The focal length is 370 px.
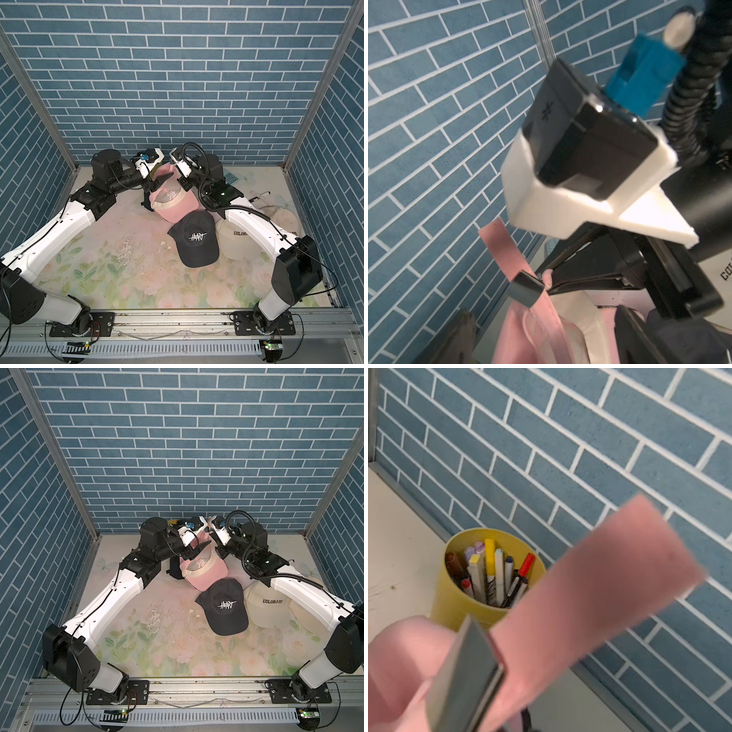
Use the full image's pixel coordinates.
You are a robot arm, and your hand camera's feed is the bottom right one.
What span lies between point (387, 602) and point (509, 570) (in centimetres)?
19.1

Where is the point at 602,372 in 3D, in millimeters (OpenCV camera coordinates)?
(57, -184, 413)

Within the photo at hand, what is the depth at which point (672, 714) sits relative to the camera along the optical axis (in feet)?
1.677

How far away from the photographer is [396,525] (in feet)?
1.993

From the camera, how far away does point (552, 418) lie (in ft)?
1.530

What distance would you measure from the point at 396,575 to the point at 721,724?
46.6cm

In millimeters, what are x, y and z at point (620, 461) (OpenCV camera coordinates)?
(79, -95, 436)

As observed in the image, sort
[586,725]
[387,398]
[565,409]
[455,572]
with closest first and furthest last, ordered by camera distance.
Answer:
[455,572]
[565,409]
[586,725]
[387,398]

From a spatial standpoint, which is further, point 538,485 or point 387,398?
point 387,398

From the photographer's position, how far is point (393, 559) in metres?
0.555

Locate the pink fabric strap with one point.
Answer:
[595,589]

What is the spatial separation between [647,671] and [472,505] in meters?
0.350

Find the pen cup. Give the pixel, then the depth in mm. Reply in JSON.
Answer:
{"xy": [448, 604], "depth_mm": 372}

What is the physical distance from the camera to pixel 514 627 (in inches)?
3.18

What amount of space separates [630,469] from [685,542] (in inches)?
3.75

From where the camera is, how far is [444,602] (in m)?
0.375

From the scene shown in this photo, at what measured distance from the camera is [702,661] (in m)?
0.462

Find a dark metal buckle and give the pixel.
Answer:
[465,695]

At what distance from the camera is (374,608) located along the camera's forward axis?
1.584ft
